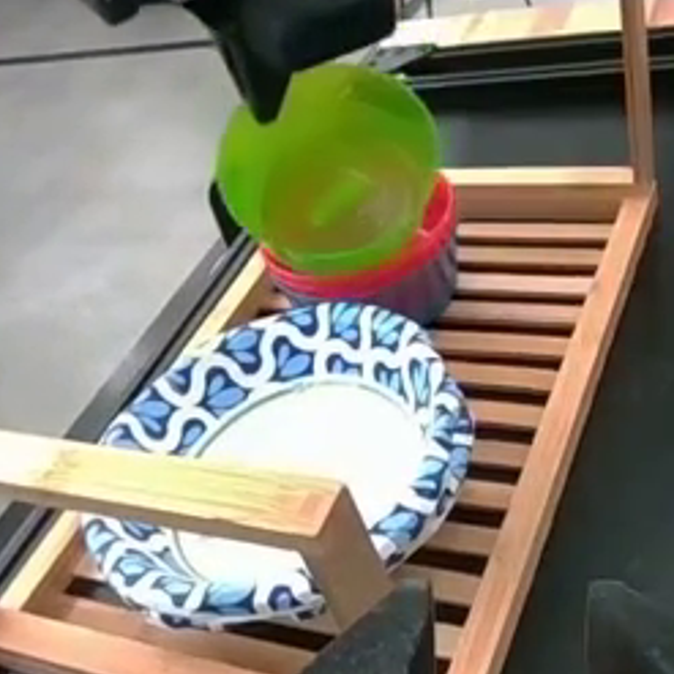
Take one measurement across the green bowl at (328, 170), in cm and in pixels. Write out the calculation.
Real span ≈ 11.6 cm
Edge pixels: (241, 225), (431, 117)
Apparent span = √((431 − 241)² + (225 − 117)²) = 219 px
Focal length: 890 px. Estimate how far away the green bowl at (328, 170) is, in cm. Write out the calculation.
Depth = focal length × real span / apparent span = 890 × 11.6 / 219 = 47.1 cm
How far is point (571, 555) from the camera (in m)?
0.406
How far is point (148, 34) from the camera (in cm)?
364.1
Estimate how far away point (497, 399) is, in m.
0.481
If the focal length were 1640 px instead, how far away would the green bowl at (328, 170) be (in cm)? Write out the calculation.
Depth = focal length × real span / apparent span = 1640 × 11.6 / 219 = 86.9 cm
